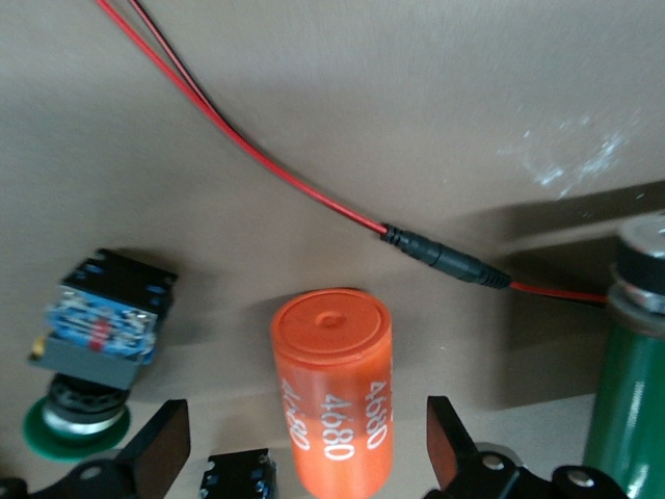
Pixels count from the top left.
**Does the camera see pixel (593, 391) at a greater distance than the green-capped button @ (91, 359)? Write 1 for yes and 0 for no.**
1

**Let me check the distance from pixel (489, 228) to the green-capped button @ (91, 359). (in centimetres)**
~16.3 cm

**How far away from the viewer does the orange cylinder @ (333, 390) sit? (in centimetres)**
~14.0 cm

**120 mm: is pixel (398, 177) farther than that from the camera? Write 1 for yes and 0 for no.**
1

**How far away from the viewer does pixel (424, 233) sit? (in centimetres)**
~16.6 cm

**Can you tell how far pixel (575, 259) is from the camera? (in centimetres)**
~17.6 cm

